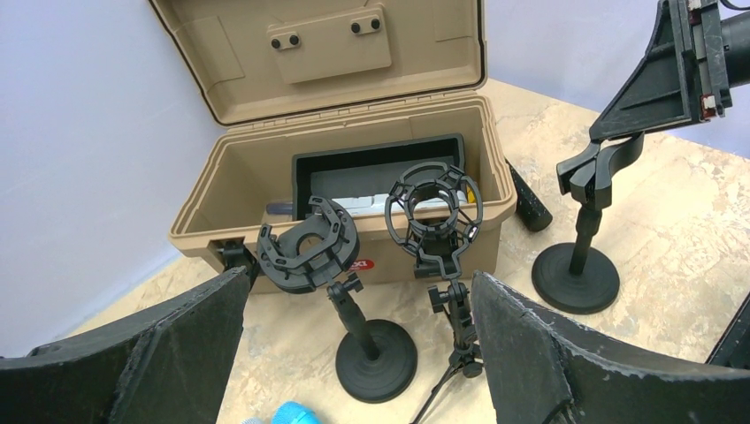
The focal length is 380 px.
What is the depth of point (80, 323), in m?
0.668
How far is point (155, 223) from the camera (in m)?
0.689
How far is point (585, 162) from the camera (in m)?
0.368
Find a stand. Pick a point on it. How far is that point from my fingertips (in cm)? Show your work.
Where the fingertips would meet: at (360, 277), depth ≈ 14.8 cm
Stand: at (376, 355), depth ≈ 48.9 cm
Forward = object depth - fingertip depth = 48.9 - 14.8 = 34.1 cm
Right of the fingertips ≈ 0.2 cm
Down from the fingertips ≈ 15.7 cm
Straight-line distance = √(forward² + right² + down²) = √(34.1² + 0.2² + 15.7²) = 37.5 cm
